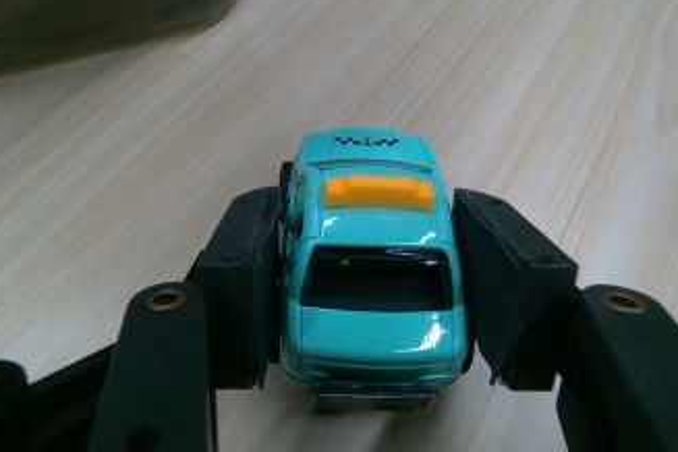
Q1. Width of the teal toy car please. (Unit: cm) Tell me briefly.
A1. The teal toy car: about 3.0cm.

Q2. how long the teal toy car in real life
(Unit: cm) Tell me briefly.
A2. I'd say 5.2cm.

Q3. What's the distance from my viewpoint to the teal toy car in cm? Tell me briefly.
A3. Around 7.5cm.

